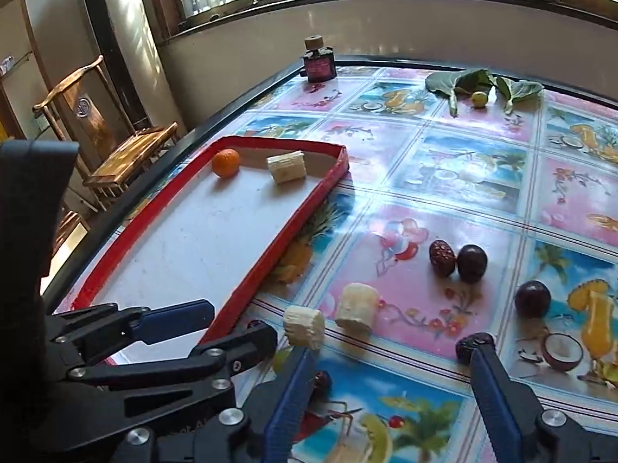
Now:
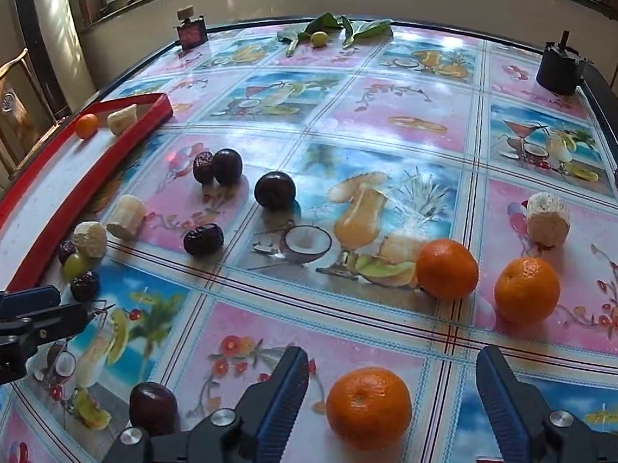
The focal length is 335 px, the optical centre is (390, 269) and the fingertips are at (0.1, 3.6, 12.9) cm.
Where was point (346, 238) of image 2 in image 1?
[593, 347]
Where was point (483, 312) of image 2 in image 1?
out of view
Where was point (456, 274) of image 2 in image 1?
out of view
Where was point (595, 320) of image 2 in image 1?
out of view
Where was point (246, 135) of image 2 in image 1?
[465, 219]
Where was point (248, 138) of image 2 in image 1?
[469, 224]
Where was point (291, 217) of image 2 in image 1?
[544, 324]
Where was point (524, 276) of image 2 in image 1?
out of view
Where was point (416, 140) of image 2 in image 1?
[617, 244]
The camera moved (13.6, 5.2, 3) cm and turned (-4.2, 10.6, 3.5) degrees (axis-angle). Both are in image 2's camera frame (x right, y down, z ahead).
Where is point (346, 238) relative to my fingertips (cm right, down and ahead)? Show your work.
Match in image 1: (593, 347)
Lens distortion: too large to triangulate
Depth by eye ≈ 20.4 cm
Right of the camera = (x - centre x) * depth / focal length = (346 - 390) * 20.4 / 335 = -2.7 cm
Down from the camera = (y - centre y) * depth / focal length = (238 - 269) * 20.4 / 335 = -1.9 cm
Offset = (right, down, depth) - fingertips = (-2.7, -1.9, 20.4) - (0.1, 3.6, 12.9) = (-2.8, -5.5, 7.5) cm
Would the fingertips close on that exact spot? no
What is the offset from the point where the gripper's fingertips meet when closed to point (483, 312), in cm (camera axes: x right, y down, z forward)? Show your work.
Match in image 1: out of view, so can't triangulate
Depth by eye ≈ 17.9 cm
Right of the camera ≈ 5.1 cm
Down from the camera ≈ 2.4 cm
Offset = (right, down, depth) - fingertips = (5.1, 2.4, 17.9) - (0.1, 3.6, 12.9) = (5.0, -1.2, 5.0) cm
Would the fingertips close on that exact spot? no
